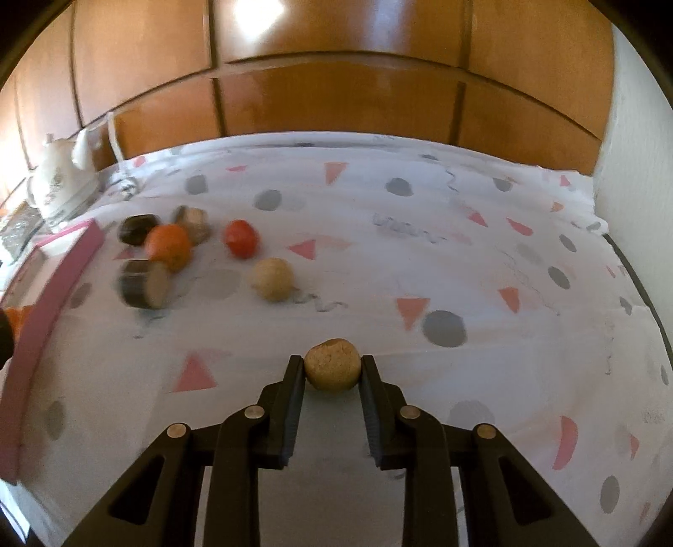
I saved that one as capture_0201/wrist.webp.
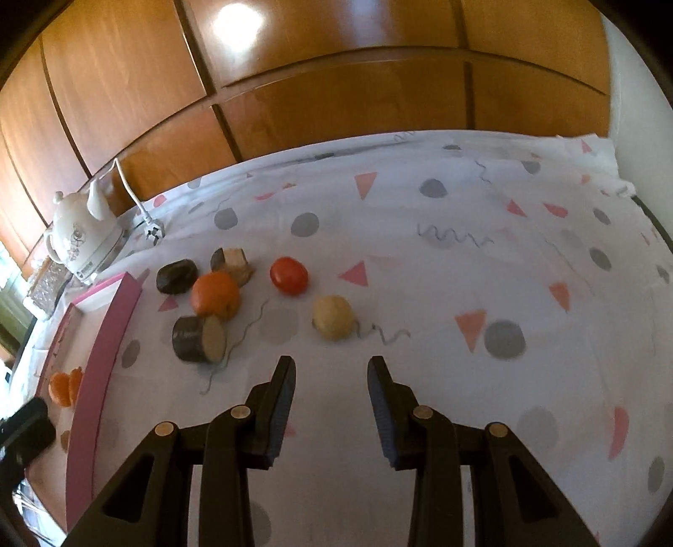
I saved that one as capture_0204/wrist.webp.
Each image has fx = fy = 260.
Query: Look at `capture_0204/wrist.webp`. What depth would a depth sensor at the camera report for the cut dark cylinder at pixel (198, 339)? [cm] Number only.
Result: 15
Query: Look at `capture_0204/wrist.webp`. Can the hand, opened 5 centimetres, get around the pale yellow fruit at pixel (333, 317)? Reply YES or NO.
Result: YES.
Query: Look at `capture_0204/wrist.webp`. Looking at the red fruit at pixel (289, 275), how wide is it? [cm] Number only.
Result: 3
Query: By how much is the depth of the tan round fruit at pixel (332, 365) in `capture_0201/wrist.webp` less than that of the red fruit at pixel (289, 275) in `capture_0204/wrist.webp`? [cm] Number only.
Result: 8
